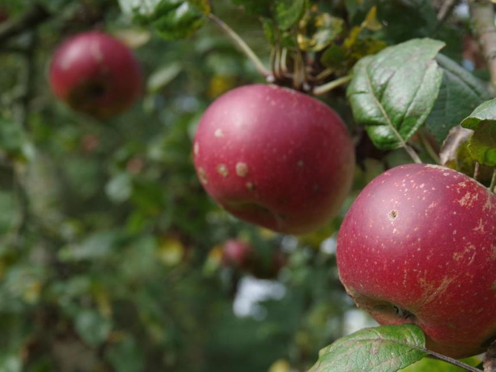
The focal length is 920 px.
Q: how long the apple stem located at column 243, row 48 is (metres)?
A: about 0.044 metres
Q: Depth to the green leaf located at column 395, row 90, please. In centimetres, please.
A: about 37.3 centimetres
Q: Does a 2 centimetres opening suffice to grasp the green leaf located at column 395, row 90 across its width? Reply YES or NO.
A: NO
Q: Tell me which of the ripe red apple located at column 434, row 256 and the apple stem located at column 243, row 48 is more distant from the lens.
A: the apple stem
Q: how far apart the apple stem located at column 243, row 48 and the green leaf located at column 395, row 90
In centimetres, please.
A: about 9.6 centimetres
